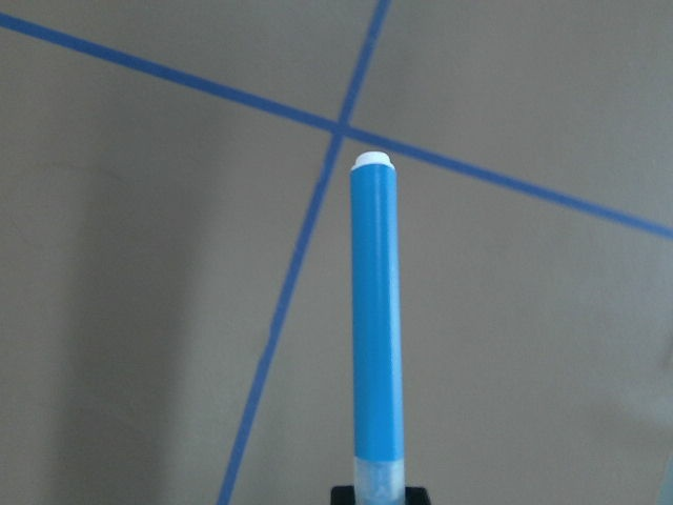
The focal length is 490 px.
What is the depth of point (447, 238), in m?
0.426
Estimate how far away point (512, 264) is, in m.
0.435
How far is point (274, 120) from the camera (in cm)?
39.7
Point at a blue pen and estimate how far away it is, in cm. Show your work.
Pixel: (375, 315)
Edge pixels: (352, 329), (400, 327)
Size in the image = √((400 - 352)² + (329 - 327)²) = 48 px
Actual size ≈ 1.4 cm
Distance = focal length × actual size / size in the image = 490 × 1.4 / 48 = 14.3 cm
